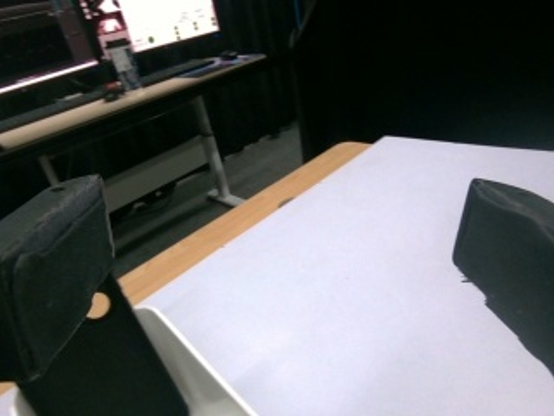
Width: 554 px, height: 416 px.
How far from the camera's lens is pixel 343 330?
0.338 meters

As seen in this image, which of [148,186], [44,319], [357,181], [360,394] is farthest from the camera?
[148,186]

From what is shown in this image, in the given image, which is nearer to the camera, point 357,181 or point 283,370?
point 283,370

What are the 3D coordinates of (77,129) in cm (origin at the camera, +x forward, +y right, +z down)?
(98.1, -54.2, -21.4)

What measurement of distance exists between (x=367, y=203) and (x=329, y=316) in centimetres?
21.0

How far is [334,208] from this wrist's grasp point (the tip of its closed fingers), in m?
0.415

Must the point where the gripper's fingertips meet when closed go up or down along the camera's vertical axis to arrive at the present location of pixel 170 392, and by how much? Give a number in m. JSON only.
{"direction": "down", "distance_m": 0.126}

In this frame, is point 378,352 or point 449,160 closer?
point 378,352

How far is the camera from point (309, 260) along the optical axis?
432mm

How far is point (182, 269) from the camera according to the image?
0.490 metres

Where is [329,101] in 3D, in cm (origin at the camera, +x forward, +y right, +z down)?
(159.3, 22.0, -44.9)

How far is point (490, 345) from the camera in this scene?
11.82 inches

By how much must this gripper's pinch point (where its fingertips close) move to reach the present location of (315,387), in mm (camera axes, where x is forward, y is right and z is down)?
(180, 26, 133)

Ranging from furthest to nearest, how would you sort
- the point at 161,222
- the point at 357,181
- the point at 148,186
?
the point at 161,222, the point at 148,186, the point at 357,181

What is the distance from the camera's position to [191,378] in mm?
261

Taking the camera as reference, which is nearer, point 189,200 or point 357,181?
point 357,181

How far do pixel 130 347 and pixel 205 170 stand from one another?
7.515 ft

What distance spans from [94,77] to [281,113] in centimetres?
147.0

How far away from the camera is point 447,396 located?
271 mm

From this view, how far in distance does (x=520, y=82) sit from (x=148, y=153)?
172.2cm

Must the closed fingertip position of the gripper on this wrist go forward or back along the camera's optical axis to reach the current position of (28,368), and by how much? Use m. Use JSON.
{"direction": "back", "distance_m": 0.052}

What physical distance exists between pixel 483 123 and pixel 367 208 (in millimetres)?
935

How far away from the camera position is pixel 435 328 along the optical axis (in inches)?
12.69

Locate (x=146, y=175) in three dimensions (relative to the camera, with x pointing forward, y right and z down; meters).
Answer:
(1.779, -0.633, -0.155)

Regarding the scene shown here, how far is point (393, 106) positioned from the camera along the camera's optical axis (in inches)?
58.70

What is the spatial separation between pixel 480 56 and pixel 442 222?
3.053 feet

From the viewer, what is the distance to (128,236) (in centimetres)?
190.6
